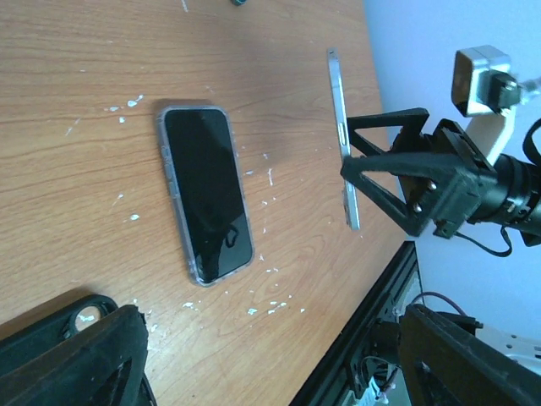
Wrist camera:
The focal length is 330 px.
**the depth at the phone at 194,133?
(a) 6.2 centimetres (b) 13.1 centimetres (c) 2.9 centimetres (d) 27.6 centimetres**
d

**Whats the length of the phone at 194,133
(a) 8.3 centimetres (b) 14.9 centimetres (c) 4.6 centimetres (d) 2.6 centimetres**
b

